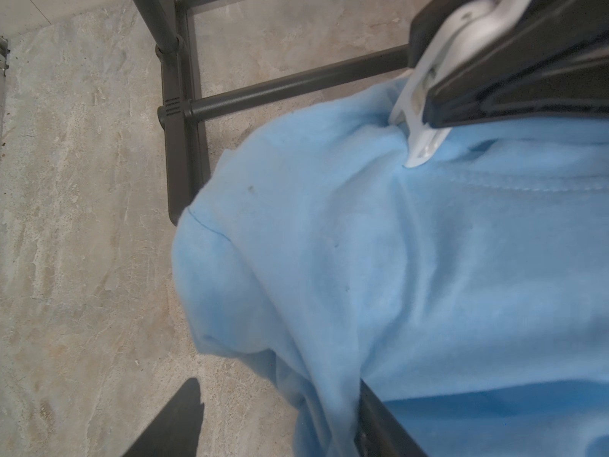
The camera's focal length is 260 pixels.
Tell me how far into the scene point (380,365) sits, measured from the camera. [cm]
9.5 centimetres from the camera.

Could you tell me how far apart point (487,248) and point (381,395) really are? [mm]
Around 63 millimetres, point to point.

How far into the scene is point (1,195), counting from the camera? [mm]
Estimated at 259 millimetres.

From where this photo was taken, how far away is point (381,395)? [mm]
Estimated at 94 millimetres.

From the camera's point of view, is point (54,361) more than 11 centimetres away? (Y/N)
Y

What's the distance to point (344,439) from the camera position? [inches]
I'd estimate 3.3 inches.

